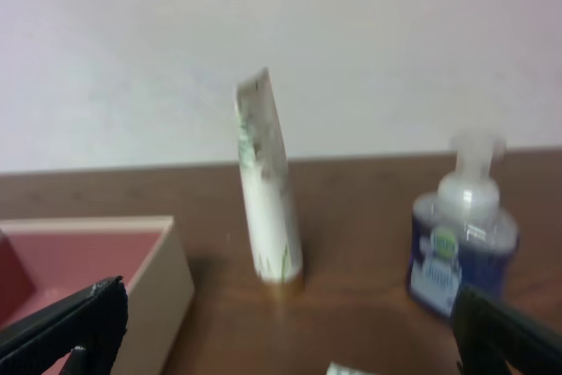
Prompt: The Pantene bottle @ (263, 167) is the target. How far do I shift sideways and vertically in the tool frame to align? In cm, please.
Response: Go 1.8 centimetres to the left and 2.4 centimetres down.

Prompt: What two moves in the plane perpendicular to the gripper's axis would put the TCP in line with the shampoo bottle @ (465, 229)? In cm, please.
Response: Aligning the claw with the shampoo bottle @ (465, 229) in the gripper's frame takes 13.1 centimetres to the right and 6.0 centimetres down.

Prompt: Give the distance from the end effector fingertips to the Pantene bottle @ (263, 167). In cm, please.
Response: Estimated at 17.4 centimetres.

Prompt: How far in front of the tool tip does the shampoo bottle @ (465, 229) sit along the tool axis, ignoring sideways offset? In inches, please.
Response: Roughly 5.5 inches.

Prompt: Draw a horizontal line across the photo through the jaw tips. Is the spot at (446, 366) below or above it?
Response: The spot at (446, 366) appears below the jaw tips in the photo.

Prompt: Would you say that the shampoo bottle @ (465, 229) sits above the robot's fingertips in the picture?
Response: Yes.

